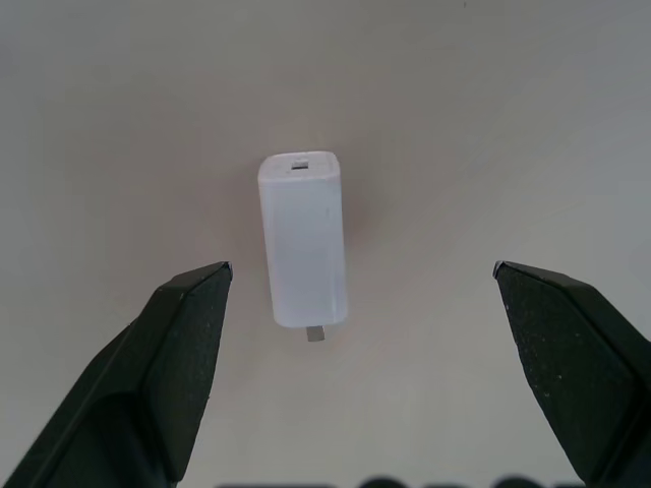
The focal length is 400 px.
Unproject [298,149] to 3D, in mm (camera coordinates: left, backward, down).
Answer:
(9, -125, -30)

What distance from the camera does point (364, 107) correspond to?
12.1cm

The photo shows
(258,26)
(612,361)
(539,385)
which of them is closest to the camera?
(612,361)

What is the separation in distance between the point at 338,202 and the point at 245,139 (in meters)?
0.04

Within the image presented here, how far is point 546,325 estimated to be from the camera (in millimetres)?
80

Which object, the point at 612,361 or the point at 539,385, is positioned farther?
the point at 539,385

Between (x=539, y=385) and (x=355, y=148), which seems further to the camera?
(x=355, y=148)

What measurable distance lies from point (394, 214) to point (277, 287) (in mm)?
46

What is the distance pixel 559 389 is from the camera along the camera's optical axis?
2.98 inches

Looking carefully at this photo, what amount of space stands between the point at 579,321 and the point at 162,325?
0.236ft

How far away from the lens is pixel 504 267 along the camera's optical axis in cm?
10.1

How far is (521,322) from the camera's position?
91 mm

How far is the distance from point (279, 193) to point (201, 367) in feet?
0.15

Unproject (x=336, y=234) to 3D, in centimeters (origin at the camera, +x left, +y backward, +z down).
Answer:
(-0.3, -11.0, -0.3)

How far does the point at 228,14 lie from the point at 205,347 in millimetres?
89

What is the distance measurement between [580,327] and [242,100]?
0.10 meters

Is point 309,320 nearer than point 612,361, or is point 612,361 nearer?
point 612,361

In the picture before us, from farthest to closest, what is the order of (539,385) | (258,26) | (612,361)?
1. (258,26)
2. (539,385)
3. (612,361)

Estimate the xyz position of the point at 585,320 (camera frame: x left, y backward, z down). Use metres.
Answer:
(-0.045, -0.069, 0.013)

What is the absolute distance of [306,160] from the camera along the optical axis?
0.387 feet

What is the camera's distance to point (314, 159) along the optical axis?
0.389 feet

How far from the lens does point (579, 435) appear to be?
0.07 meters

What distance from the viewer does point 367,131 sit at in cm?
12.4
